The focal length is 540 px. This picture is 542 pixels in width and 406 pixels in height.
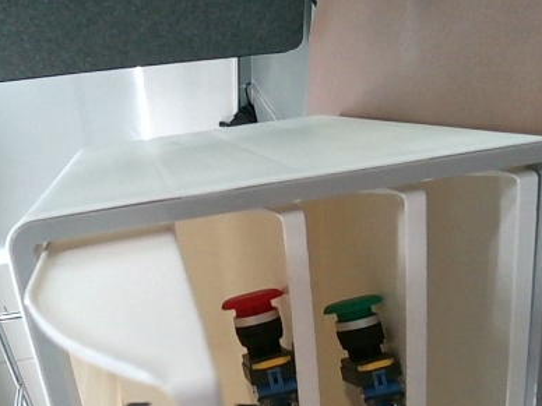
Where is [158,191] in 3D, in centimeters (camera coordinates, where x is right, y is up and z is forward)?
(-5.5, 0.5, 26.4)

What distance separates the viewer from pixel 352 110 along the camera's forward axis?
59.4 centimetres

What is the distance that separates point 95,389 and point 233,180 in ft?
0.455

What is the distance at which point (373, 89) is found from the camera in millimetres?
540

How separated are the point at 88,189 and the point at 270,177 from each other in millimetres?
105

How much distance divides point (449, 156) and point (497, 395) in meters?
0.171

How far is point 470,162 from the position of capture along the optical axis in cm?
28.8

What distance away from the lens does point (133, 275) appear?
0.680ft

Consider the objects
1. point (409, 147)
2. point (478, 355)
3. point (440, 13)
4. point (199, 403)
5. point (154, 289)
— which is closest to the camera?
point (199, 403)

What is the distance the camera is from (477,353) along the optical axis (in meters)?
0.365

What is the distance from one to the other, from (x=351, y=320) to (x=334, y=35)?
0.378 m

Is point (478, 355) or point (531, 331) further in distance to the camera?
point (478, 355)

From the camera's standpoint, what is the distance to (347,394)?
353 millimetres

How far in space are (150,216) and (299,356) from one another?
0.378ft

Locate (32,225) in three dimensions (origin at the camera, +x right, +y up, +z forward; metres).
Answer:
(-0.107, -0.010, 0.234)

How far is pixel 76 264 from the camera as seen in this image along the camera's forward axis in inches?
8.83

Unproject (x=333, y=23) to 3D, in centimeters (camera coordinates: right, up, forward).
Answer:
(6.7, 19.6, 62.0)

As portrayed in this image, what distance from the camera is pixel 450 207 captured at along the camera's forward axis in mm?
326

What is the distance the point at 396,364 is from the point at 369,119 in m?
0.245

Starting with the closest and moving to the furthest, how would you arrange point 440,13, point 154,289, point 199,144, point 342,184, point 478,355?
point 154,289 → point 342,184 → point 478,355 → point 440,13 → point 199,144

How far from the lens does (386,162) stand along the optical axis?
0.917 feet

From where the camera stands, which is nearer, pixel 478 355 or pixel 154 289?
pixel 154 289

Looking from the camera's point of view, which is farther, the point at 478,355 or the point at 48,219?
the point at 478,355
